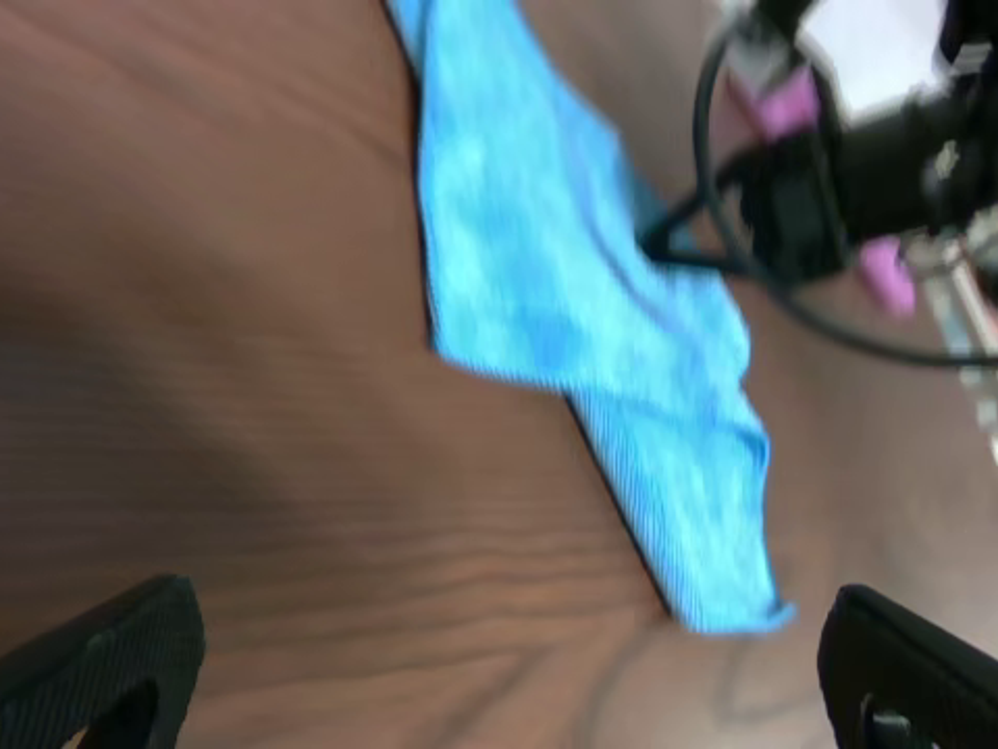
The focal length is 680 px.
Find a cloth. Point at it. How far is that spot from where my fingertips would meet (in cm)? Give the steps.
Where the fingertips would meet: pixel (499, 614), depth ≈ 9.5 cm
Cloth: pixel (587, 323), depth ≈ 29.1 cm
Forward = object depth − fingertip depth = 29.1 − 9.5 = 19.6 cm
Right of the fingertips ≈ 3.6 cm
Down from the fingertips ≈ -5.6 cm
Distance = √(forward² + right² + down²) = √(19.6² + 3.6² + (-5.6)²) = 20.7 cm
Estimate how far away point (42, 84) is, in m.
0.170
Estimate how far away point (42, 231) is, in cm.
15.9
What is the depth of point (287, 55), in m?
0.232
